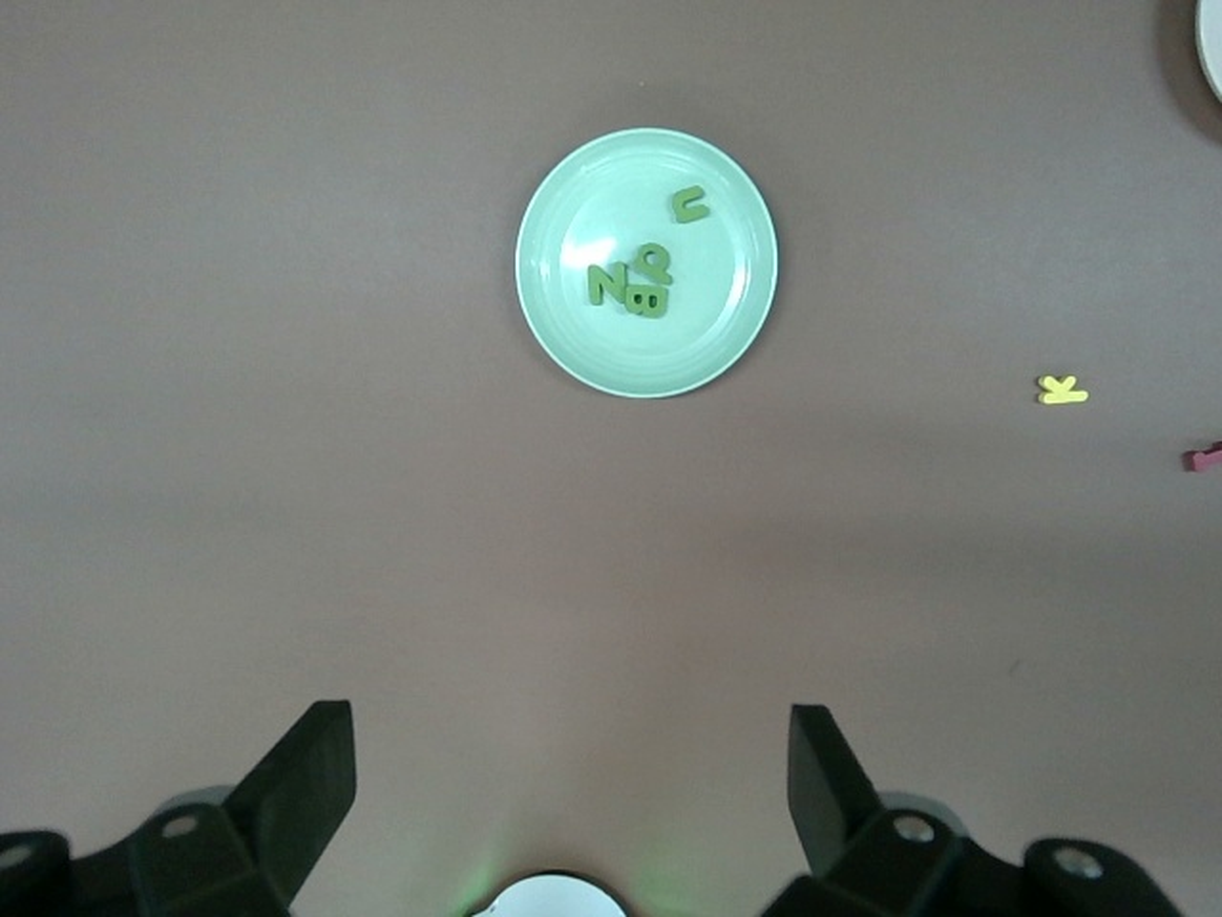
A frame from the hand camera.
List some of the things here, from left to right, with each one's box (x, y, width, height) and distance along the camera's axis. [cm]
mint green plate: [516, 128, 261, 269], 57.8 cm
green letter: [588, 262, 38, 44], 58.3 cm
green letter: [626, 285, 42, 34], 58.0 cm
green letter: [632, 243, 40, 42], 57.8 cm
green letter: [672, 185, 38, 39], 56.9 cm

